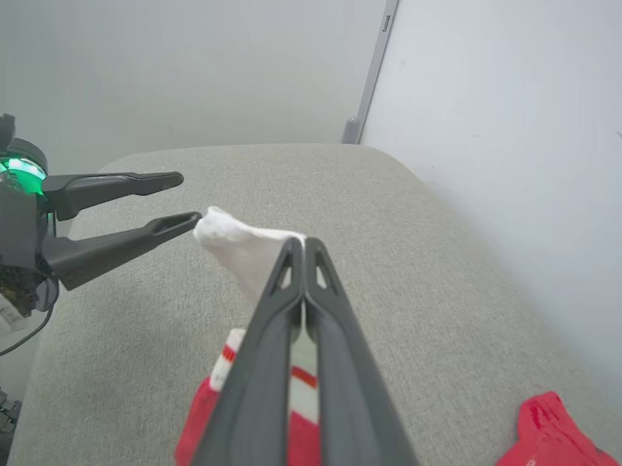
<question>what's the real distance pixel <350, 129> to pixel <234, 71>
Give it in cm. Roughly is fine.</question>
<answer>40 cm.</answer>
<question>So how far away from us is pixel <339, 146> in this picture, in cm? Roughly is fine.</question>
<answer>61 cm.</answer>
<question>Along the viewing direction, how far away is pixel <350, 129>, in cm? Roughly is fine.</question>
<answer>102 cm.</answer>
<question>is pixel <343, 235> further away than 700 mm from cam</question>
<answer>No.</answer>
